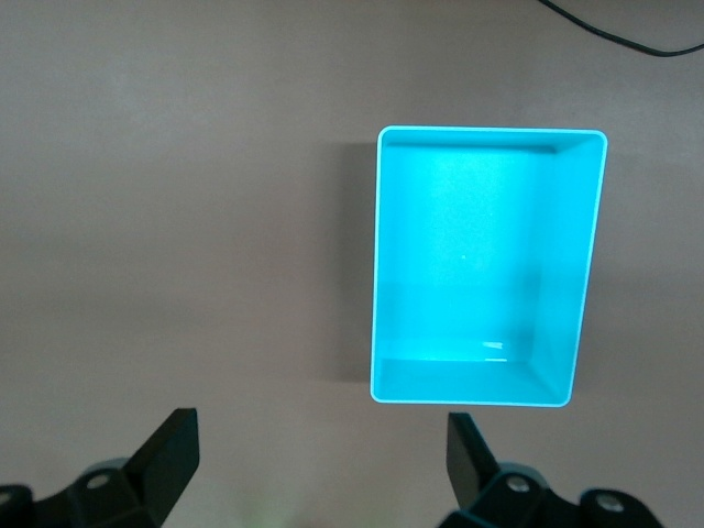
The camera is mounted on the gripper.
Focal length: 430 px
Guess how far the spot at <356, 278> is from the lens.
A: 58.5 cm B: 31.8 cm C: 197.7 cm D: 107.5 cm
Answer:
A
Give me the range from the camera to the spot at <584, 94>.
A: 95.6 cm B: 28.6 cm C: 52.3 cm
Answer:
C
Work out how far the spot at <361, 452> is from the camera's viewpoint.
A: 44.9 cm B: 64.5 cm
Answer:
B
